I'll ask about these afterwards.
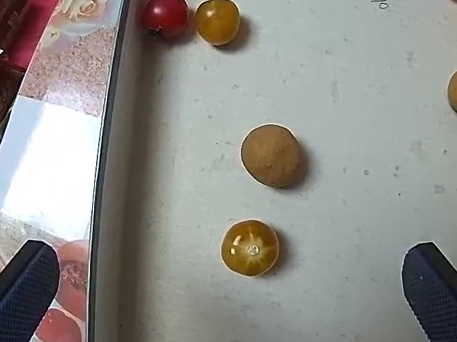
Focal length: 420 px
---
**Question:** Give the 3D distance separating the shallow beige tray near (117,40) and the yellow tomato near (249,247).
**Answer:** 4.0 inches

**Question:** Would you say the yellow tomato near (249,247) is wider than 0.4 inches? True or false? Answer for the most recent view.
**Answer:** true

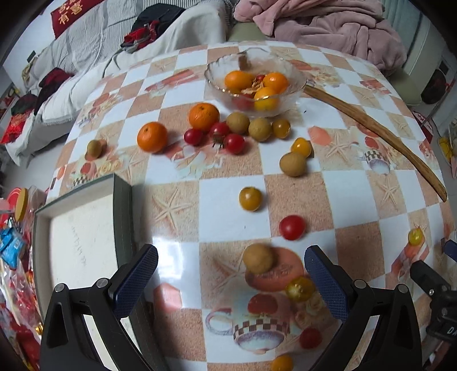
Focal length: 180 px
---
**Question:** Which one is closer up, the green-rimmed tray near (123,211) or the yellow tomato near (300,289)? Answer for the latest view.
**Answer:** The yellow tomato is in front.

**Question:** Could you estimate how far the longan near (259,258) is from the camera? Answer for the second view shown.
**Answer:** 5.2 inches, roughly.

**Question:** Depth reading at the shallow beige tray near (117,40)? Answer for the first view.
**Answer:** Around 6.7 inches.

